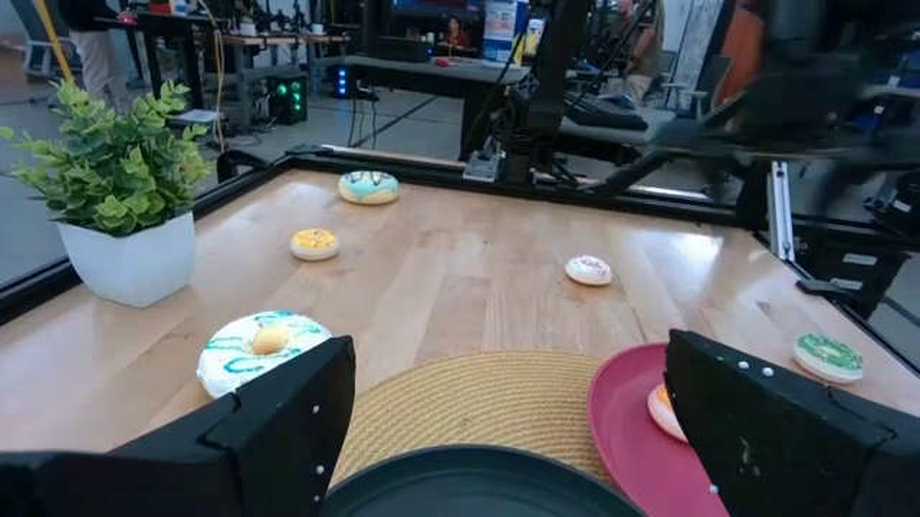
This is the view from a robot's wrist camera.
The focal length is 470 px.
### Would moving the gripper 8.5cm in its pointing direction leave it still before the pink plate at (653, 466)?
Yes.

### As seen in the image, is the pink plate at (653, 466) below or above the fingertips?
Below.

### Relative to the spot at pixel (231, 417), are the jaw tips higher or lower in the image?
Higher.

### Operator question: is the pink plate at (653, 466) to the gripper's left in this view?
No.

